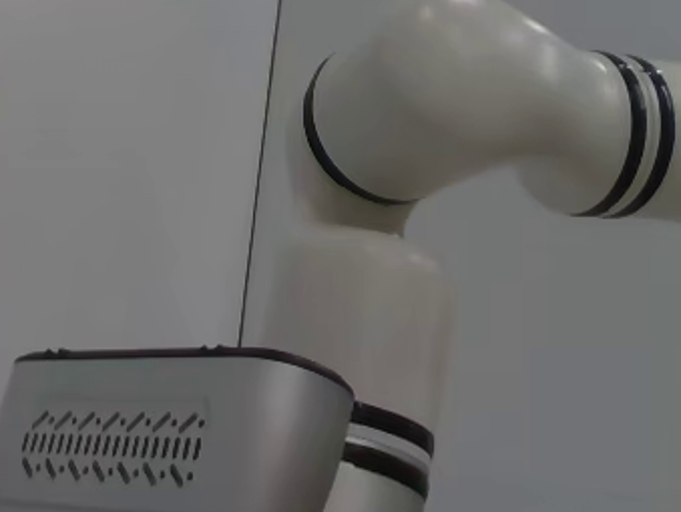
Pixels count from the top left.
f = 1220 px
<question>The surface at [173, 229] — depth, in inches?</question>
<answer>About 36.6 in</answer>
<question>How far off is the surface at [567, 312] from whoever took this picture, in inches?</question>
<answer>About 37.8 in</answer>
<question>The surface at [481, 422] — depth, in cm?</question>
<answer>About 95.8 cm</answer>
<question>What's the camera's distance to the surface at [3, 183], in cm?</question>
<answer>About 74.2 cm</answer>
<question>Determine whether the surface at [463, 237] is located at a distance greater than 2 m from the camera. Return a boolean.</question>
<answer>False</answer>
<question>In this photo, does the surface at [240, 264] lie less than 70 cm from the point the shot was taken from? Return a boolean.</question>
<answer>False</answer>
